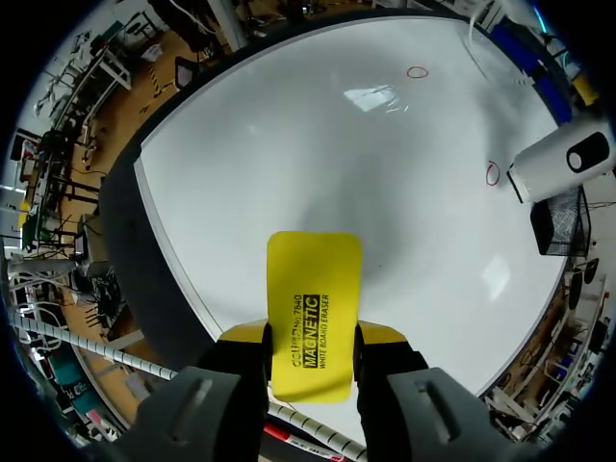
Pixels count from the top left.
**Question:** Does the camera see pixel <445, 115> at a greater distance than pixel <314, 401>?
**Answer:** Yes.

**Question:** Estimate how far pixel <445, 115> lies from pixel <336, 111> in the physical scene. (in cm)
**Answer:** Approx. 13.5 cm.

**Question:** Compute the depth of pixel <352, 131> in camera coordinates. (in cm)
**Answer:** Approx. 17.6 cm.

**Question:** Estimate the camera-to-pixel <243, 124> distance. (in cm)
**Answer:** Approx. 18.2 cm.

